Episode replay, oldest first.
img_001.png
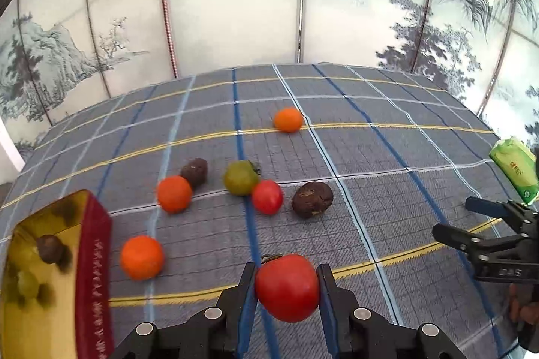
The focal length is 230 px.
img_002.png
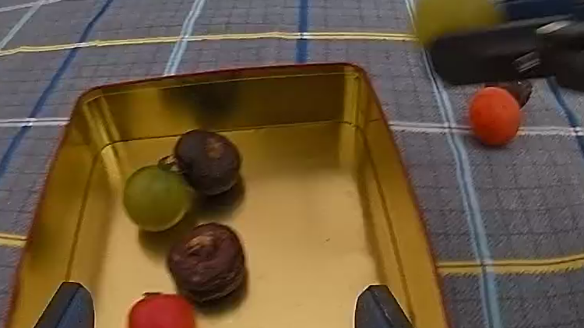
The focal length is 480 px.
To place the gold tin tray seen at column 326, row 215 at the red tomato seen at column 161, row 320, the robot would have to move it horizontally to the left in the image.
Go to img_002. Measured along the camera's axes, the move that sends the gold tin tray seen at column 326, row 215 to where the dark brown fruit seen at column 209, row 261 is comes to 63 millimetres to the left, 17 millimetres down and 36 millimetres back.
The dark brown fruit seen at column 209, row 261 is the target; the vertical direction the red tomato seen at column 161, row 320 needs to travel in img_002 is up.
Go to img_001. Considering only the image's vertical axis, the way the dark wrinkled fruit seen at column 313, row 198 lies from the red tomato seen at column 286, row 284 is up.
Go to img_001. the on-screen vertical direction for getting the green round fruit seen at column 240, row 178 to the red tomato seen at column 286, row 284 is down
